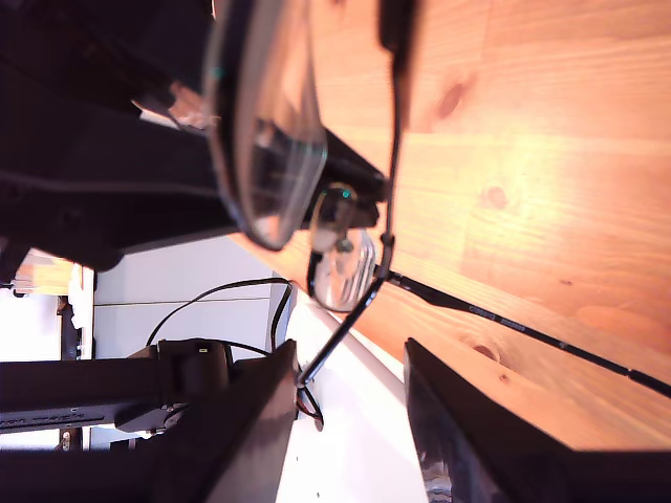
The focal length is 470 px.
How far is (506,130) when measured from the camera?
297 millimetres

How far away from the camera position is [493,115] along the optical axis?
1.008 ft

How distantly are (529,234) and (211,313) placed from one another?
2186 mm

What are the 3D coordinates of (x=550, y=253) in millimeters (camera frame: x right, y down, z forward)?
(117, -1, 267)

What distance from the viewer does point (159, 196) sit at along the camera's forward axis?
128 mm

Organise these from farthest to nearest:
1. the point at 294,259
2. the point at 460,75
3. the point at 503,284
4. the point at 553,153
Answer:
1. the point at 294,259
2. the point at 460,75
3. the point at 503,284
4. the point at 553,153

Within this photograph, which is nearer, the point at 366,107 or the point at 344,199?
the point at 344,199

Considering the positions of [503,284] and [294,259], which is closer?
[503,284]

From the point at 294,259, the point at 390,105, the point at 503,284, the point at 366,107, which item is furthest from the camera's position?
the point at 294,259

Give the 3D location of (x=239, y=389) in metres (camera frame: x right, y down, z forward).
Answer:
(-0.022, 0.028, 0.100)

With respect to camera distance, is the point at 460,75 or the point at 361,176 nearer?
the point at 361,176

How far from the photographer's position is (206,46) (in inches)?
3.77

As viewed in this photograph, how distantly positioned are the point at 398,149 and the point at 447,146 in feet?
0.194

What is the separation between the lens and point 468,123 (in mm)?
327

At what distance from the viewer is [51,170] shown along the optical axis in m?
0.090

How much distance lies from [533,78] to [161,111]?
23.0cm

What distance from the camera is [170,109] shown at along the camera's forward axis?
0.418 ft

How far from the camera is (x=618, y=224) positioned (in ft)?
0.772

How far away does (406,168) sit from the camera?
386mm

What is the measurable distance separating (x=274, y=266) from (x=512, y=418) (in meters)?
0.558

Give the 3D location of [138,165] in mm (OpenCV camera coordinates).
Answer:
(-39, -17, 91)

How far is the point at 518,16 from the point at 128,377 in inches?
15.43

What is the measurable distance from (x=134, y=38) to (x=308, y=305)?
433mm
